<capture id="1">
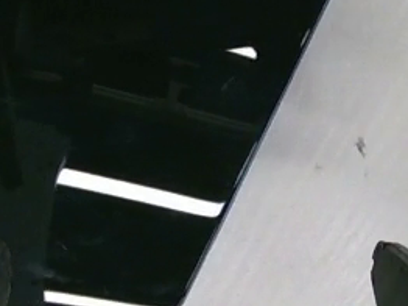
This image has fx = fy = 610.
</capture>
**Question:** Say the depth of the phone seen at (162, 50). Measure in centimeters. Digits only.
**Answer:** 14.2

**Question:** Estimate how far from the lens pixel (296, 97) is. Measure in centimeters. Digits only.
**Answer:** 16.1

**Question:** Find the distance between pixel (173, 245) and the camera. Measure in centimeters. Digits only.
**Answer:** 18.6

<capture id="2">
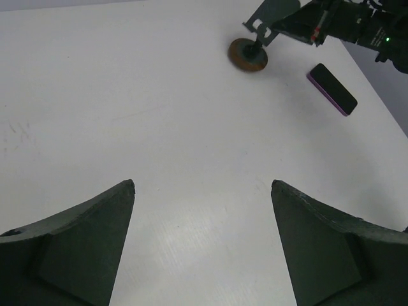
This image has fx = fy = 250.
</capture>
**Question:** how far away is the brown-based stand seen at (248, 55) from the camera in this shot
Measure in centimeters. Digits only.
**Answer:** 54.8

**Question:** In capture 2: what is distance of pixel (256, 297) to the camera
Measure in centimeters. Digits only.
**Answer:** 39.5

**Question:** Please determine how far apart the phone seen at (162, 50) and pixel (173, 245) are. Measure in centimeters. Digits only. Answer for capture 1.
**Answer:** 6.8

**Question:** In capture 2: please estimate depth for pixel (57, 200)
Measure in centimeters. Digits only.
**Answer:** 35.5

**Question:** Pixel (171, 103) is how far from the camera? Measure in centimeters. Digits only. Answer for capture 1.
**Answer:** 15.2

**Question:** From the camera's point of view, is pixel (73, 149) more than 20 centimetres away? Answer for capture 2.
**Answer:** yep

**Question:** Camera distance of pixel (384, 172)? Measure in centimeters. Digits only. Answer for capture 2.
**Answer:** 58.9

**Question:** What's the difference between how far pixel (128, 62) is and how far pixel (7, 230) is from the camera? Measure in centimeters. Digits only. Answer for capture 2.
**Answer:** 14.6

